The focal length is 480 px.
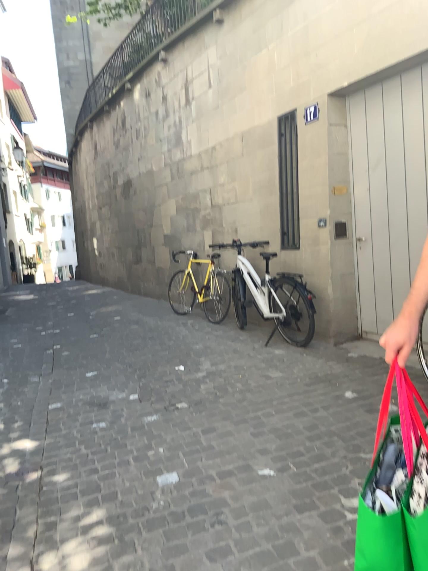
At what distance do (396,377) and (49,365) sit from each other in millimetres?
4237

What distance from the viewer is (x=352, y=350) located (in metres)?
4.48

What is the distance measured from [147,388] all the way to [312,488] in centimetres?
200

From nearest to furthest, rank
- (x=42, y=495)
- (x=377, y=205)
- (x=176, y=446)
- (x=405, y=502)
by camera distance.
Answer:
(x=405, y=502) < (x=42, y=495) < (x=176, y=446) < (x=377, y=205)

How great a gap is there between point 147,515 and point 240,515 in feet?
1.42

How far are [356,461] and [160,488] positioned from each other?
100cm

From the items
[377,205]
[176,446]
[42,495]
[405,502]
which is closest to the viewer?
[405,502]

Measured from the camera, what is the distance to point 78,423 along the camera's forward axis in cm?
336

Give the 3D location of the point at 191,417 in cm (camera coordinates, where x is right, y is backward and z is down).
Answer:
(-16, -326, 91)

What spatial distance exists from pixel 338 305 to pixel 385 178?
128cm

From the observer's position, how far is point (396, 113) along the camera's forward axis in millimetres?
4031

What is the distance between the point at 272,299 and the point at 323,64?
2312 mm

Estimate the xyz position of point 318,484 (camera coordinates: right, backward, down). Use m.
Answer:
(0.50, -2.27, 0.95)

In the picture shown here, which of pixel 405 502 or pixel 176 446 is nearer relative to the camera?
pixel 405 502

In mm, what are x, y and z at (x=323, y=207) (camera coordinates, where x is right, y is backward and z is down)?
(1047, -4602, -737)

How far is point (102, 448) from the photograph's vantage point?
293 cm

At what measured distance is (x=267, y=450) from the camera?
2.66 metres

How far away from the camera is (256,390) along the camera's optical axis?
364 centimetres

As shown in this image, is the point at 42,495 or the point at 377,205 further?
the point at 377,205

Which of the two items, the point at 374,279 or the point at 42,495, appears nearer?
the point at 42,495

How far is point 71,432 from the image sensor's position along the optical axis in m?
3.21

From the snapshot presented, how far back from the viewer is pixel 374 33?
3.91m

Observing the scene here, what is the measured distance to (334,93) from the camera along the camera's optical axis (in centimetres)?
448
